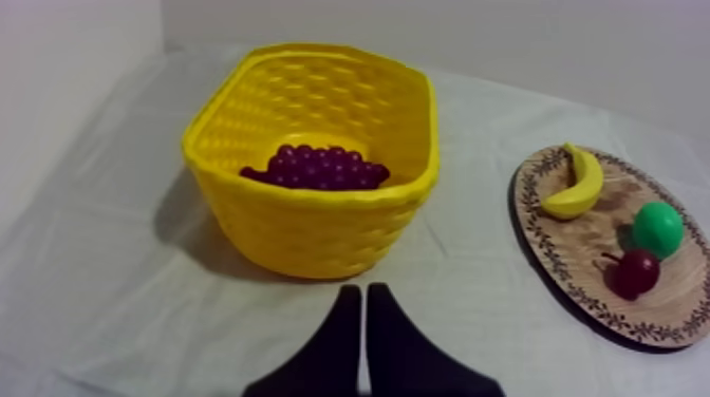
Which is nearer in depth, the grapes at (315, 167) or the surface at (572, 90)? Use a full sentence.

Between the grapes at (315, 167) and the surface at (572, 90), the one that comes first in depth is the grapes at (315, 167).

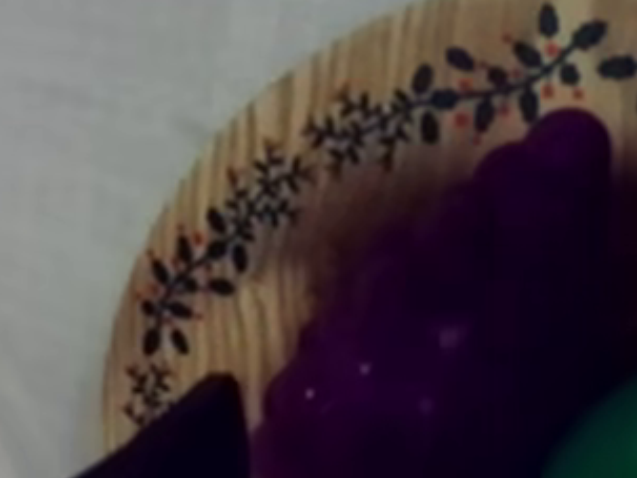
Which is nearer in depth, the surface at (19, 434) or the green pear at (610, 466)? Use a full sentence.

Between the surface at (19, 434) and the green pear at (610, 466), the one that comes first in depth is the green pear at (610, 466).

